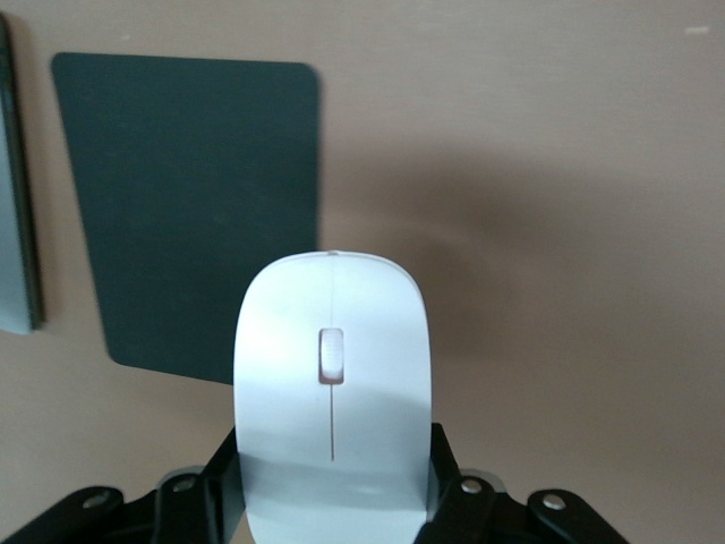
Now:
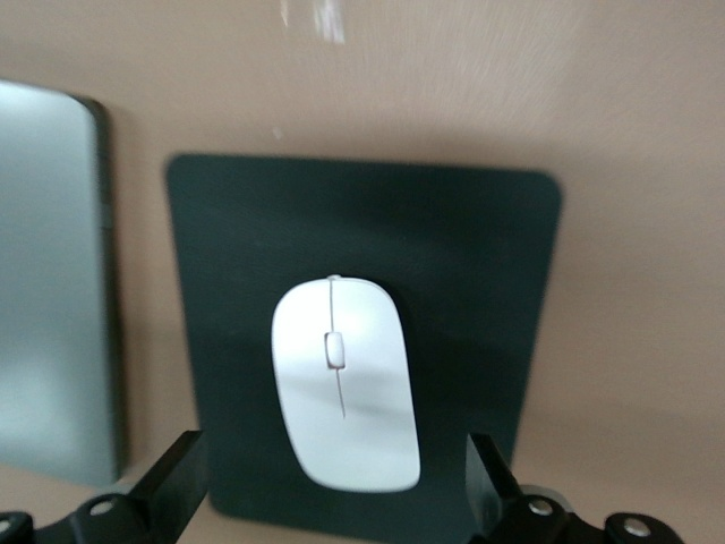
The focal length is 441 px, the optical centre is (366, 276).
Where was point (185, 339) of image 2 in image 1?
[77, 207]
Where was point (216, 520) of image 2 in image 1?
[113, 370]
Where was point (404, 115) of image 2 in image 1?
[211, 20]
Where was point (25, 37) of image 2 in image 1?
out of view
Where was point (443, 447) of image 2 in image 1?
hidden
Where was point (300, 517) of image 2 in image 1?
[174, 365]
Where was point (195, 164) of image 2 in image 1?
[72, 61]
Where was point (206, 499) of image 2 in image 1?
[104, 350]
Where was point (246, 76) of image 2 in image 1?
out of view
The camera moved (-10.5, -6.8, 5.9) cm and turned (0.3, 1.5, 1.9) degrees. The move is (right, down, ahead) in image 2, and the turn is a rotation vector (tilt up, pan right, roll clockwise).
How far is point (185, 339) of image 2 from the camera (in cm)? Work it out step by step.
Same point in image 1: (77, 207)
Lens distortion: small
Corrected for the turn = (77, 207) rotated by (-0.3, -1.5, -1.9) degrees = (58, 218)
Disparity in x = 58 - 185 = -127 px
Pixels from centre = 58 - 366 = -308 px
Depth = (focal length * move right - pixels from centre * move ahead) / disparity = (441 * (-10.5) - (-308) * 5.9) / (-127) = (-4630.5 - (-1817.2)) / (-127) = -2813.3 / (-127) = 22.2 cm
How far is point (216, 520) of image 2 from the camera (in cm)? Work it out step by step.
Same point in image 1: (113, 370)
Lens distortion: small
Corrected for the turn = (113, 370) rotated by (-0.3, -1.5, -1.9) degrees = (100, 383)
Disparity in y = 383 - 520 = -137 px
Pixels from centre = 383 - 276 = 107 px
Depth = (focal length * move down - pixels from centre * move ahead) / disparity = (441 * (-6.8) - 107 * 5.9) / (-137) = (-2998.8 - 631.3) / (-137) = -3630.1 / (-137) = 26.5 cm
